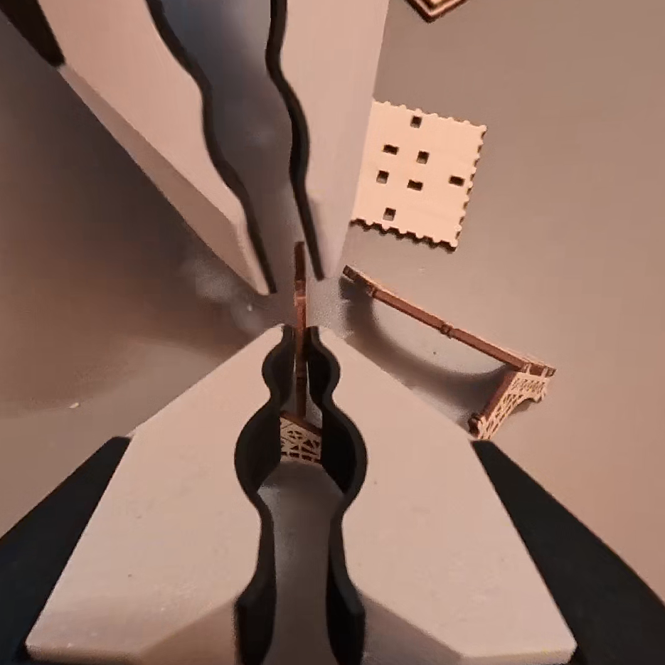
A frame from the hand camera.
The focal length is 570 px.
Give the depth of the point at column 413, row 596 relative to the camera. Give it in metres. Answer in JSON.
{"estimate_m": 0.068}

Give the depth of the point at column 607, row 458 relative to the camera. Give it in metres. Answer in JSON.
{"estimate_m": 0.169}

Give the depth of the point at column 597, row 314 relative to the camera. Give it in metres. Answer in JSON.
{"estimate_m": 0.185}

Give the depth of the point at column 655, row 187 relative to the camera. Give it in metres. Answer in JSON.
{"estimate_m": 0.201}

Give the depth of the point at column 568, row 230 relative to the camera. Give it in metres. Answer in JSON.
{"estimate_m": 0.194}

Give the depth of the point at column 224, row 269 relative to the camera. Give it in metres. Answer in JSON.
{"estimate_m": 0.182}

